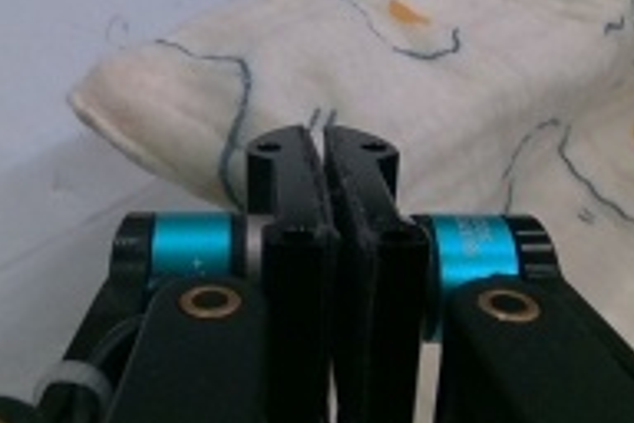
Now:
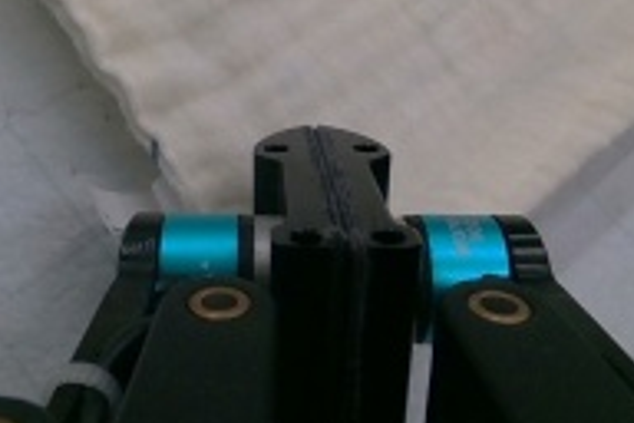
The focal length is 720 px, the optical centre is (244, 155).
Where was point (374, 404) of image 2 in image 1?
on the gripper
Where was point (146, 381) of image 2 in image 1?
on the gripper
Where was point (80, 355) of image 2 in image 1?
on the gripper
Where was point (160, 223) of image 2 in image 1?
on the gripper
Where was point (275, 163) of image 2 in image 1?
on the gripper
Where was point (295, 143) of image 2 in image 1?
on the gripper
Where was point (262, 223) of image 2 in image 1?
on the gripper
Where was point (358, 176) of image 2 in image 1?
on the gripper
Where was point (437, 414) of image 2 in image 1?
on the gripper
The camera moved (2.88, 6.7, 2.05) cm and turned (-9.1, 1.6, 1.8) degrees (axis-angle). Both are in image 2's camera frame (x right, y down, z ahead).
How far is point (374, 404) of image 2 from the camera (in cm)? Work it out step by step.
In image 1: it moves with the camera, so can't triangulate
Estimated depth ~ 7.9 cm
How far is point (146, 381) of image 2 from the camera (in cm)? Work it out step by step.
In image 1: it moves with the camera, so can't triangulate
Estimated depth ~ 6.0 cm
